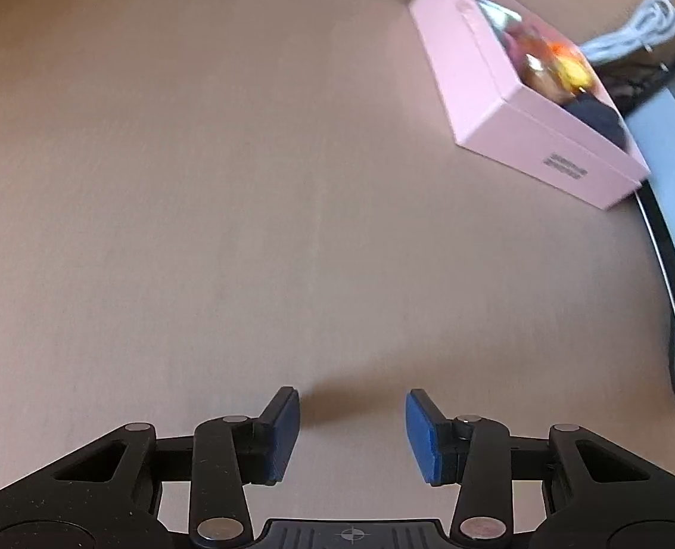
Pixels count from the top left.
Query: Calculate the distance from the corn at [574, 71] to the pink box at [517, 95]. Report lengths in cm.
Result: approx. 18.6 centimetres
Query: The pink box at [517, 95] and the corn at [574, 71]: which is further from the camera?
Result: the corn
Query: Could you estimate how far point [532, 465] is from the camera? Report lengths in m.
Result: approx. 0.088 metres
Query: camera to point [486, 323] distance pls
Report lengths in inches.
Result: approx. 9.5 inches
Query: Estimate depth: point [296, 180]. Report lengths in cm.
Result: approx. 22.5 centimetres
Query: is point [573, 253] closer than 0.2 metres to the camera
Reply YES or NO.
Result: NO
